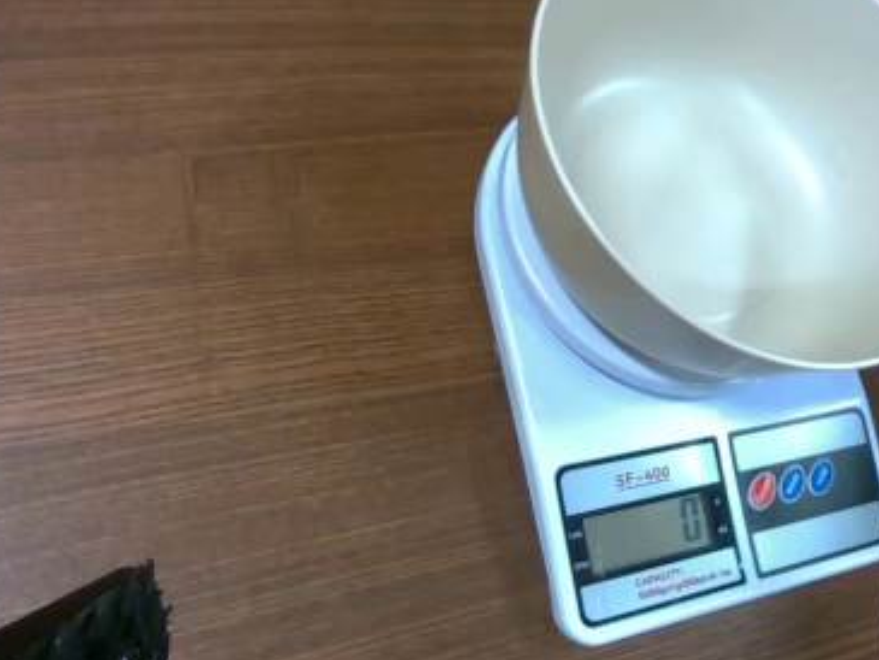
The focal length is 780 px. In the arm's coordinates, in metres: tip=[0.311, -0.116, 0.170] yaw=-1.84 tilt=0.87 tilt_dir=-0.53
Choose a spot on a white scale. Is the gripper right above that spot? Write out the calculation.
White scale: at (706, 482)
Spot straight below the gripper: (379, 633)
Gap right in the image ≈ 0.113 m
Gap up in the image ≈ 0.054 m
Image right, in the arm's axes = (cos(yaw), sin(yaw)) = (cos(-1.84), sin(-1.84)) = (-0.266, -0.964)
Image up, in the arm's axes = (-sin(yaw), cos(yaw)) = (0.964, -0.266)
Move = gap right × image right + gap up × image up = 0.113 × (-0.266, -0.964) + 0.054 × (0.964, -0.266) = (0.022, -0.123) m
Goal = tip + move = (0.311, -0.116) + (0.022, -0.123) = (0.333, -0.239) m
Distance to move = √(0.022² + (-0.123)²) = 0.125 m
Lined up (within 0.02 m)? 0.125 ≥ 0.02, so no
